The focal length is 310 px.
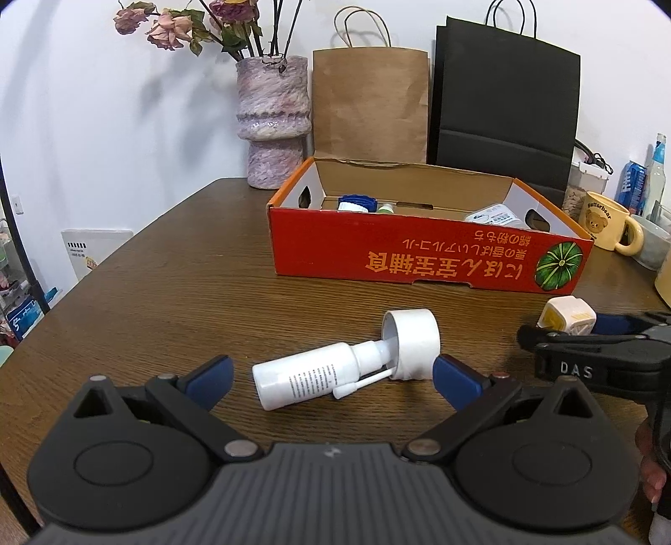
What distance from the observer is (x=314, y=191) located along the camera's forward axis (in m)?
0.422

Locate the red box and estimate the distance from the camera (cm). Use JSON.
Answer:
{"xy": [420, 256], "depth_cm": 27.3}

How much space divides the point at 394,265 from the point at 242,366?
15.8 centimetres

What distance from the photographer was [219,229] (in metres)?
0.401

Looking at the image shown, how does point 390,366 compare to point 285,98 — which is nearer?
point 390,366

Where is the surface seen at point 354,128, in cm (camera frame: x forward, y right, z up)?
(50.3, 3.5, 26.5)

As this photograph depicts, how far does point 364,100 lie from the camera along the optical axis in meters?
0.475

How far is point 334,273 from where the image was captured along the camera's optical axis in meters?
0.294

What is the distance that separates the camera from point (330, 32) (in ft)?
1.501

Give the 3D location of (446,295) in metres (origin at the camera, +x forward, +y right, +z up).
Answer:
(0.281, 0.106, -0.014)

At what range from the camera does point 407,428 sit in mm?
167

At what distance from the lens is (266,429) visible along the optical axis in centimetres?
16.6

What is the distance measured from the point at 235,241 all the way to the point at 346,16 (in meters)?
0.477

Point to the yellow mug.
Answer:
(604, 224)

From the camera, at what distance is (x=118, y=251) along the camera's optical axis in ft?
1.149

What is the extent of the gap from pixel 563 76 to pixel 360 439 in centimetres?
59.4

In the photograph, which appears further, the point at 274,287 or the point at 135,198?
the point at 135,198

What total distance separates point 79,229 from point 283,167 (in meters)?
0.836
